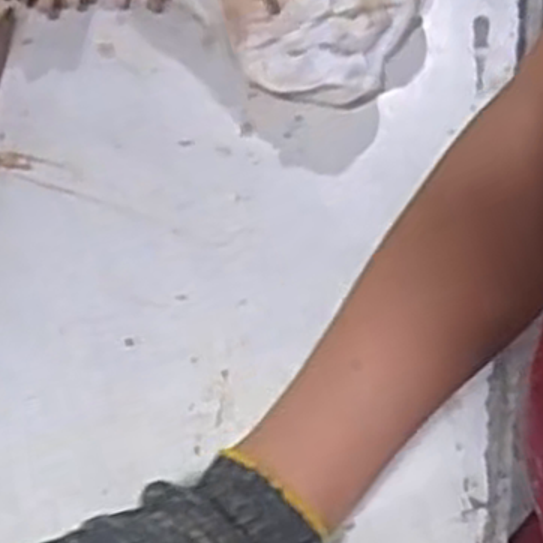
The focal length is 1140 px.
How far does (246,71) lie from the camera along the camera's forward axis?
64.3 centimetres

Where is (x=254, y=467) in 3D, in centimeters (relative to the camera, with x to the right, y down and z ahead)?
(-0.7, 7.9, 45.3)

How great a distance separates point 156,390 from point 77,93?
19.5cm

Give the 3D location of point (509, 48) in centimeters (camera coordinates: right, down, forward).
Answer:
(13.8, -12.8, 67.0)

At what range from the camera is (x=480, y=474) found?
0.533 metres

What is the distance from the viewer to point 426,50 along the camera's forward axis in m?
0.668

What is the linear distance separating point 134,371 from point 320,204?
0.137 meters

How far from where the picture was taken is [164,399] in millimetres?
560

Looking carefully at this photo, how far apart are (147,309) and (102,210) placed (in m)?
0.065

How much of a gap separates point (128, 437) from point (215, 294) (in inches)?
3.47

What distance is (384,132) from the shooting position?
64.0cm

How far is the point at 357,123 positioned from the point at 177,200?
4.32 inches

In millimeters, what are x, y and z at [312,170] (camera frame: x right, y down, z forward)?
(23, -55, 631)

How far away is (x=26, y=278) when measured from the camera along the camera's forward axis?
0.591 metres

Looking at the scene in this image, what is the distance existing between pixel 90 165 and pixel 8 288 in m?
0.089

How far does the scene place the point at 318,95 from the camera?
0.634m

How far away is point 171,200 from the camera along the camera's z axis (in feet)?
2.031

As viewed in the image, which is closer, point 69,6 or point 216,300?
point 216,300

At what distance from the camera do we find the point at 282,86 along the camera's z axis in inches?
24.80
